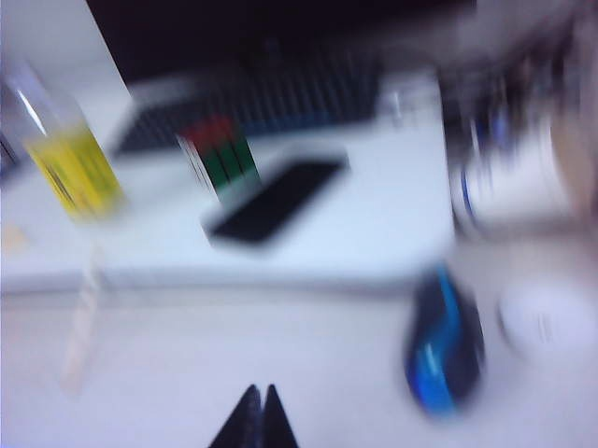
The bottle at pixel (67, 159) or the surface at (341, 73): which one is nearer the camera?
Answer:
the bottle at pixel (67, 159)
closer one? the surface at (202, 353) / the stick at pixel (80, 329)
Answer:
the surface at (202, 353)
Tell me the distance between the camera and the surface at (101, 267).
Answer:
17.0 inches
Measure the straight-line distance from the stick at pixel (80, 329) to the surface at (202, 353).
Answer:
6.5 inches
